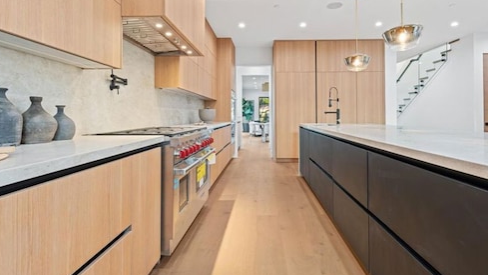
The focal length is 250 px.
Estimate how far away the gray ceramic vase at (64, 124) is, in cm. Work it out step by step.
Endpoints: (63, 105), (63, 140)
Physical size ≈ 21.9 cm
Apparent size = 140 - 105 = 35 px
Depth = focal length · physical size / apparent size = 250 · 21.9 / 35 = 156.4 cm
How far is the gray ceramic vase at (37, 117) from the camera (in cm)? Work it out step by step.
Endpoints: (39, 96), (39, 143)
Physical size ≈ 25.5 cm
Apparent size = 143 - 96 = 47 px
Depth = focal length · physical size / apparent size = 250 · 25.5 / 47 = 135.6 cm
